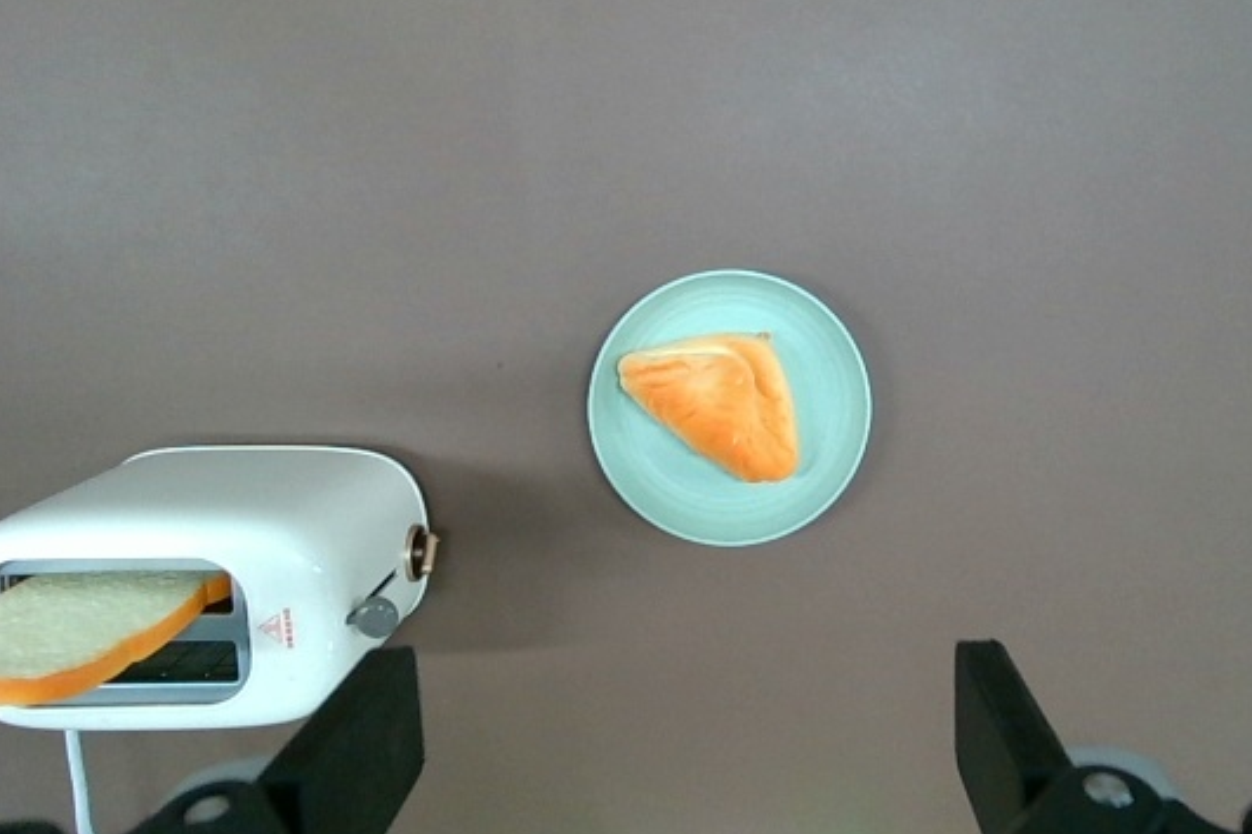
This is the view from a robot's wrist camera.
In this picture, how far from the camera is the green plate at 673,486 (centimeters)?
66.0 cm
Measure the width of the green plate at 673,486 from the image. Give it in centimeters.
20.1 cm
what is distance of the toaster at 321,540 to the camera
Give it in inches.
20.5 in
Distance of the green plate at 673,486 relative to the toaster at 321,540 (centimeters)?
23.7 cm
